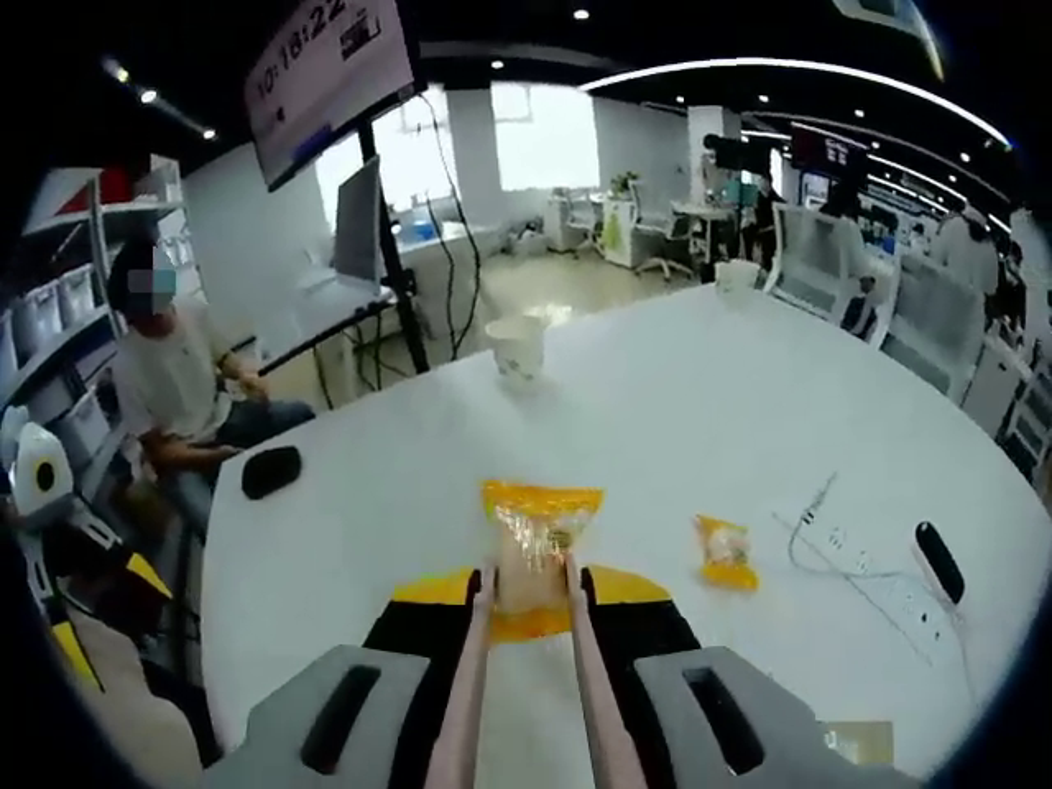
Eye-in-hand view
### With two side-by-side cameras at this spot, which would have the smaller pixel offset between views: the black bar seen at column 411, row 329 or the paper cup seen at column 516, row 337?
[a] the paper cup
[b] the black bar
b

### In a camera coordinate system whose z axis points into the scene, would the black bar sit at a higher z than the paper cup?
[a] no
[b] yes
b

